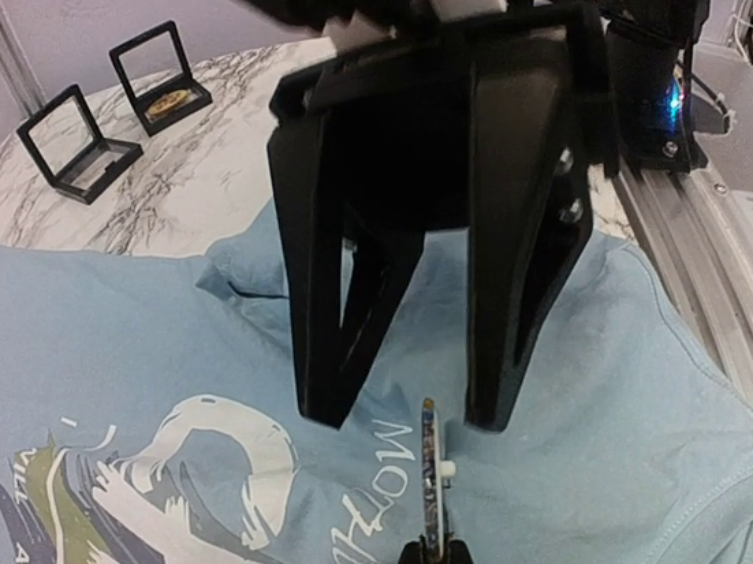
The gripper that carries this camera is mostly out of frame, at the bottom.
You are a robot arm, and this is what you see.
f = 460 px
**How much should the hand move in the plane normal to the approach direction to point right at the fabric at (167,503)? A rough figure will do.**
Shift 0.12 meters to the left and 0.06 meters down.

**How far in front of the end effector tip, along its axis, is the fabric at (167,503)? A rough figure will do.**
The fabric at (167,503): 0.06 meters.

